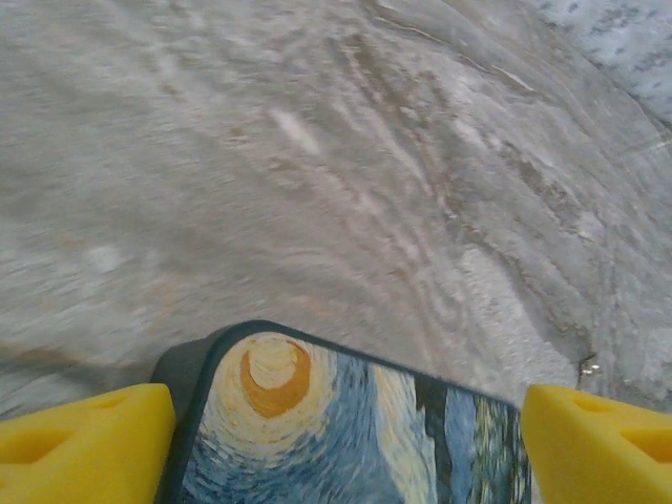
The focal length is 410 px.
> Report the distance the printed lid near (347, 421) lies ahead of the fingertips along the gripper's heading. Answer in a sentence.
The fingertips would come level with the printed lid near (347, 421) after a forward move of 1.3 centimeters.
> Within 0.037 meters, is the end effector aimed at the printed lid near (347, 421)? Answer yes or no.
Yes.
